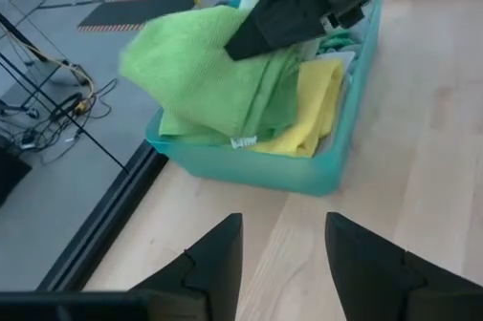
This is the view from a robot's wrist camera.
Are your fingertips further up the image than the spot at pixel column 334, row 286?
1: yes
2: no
1
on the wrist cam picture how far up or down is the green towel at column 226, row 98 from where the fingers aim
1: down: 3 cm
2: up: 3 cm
2
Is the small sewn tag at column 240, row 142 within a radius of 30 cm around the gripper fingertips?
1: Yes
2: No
1
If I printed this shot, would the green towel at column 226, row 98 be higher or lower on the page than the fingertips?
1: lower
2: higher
2
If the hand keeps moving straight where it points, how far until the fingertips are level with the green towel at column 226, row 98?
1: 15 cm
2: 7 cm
1
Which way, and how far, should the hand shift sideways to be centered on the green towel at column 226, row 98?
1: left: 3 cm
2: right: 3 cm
1
